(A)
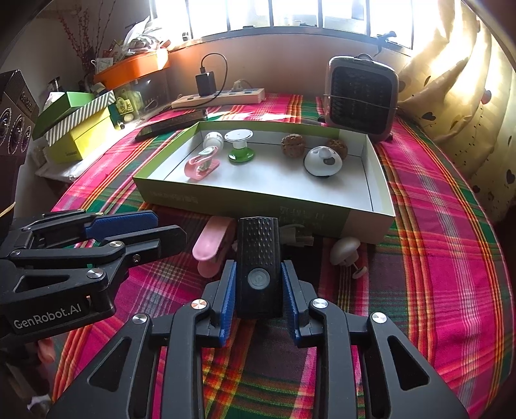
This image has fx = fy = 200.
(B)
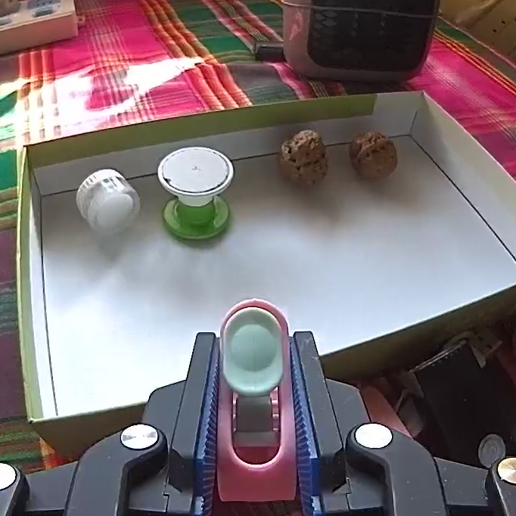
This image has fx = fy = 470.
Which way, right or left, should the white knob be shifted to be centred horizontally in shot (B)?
Right.

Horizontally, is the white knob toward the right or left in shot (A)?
Right.

